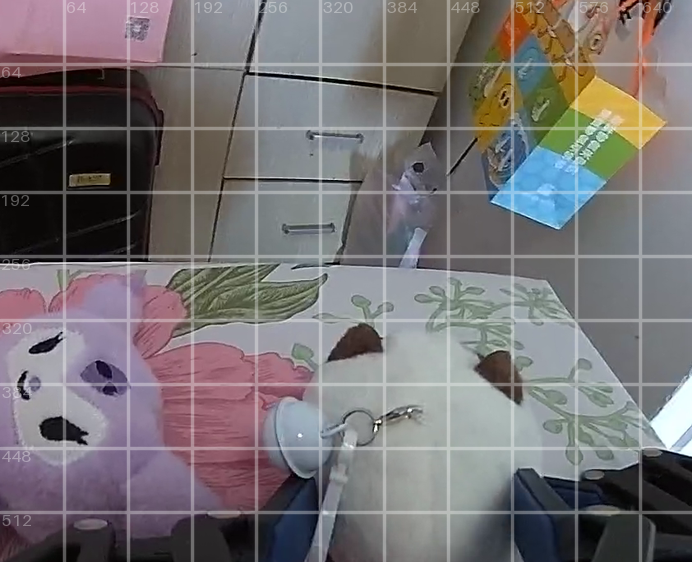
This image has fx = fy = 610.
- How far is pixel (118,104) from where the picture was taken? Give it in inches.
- 25.7 inches, roughly.
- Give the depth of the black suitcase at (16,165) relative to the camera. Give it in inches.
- Close to 23.2 inches.
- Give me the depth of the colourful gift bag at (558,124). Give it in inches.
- About 23.3 inches from the camera.
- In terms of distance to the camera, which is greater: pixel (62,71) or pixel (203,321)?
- Pixel (62,71) sits farther back.
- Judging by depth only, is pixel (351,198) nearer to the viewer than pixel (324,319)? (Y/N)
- N
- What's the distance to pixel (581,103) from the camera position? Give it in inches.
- Roughly 22.4 inches from the viewpoint.
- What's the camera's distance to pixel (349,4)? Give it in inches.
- About 33.7 inches.
